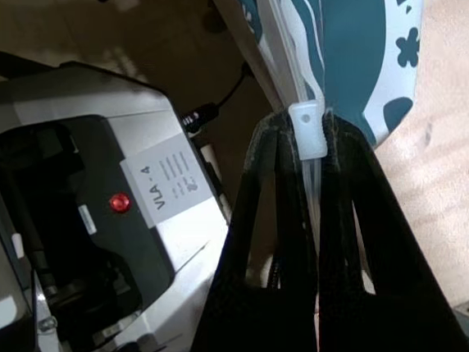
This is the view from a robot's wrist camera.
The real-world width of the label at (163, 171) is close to 99 millimeters.
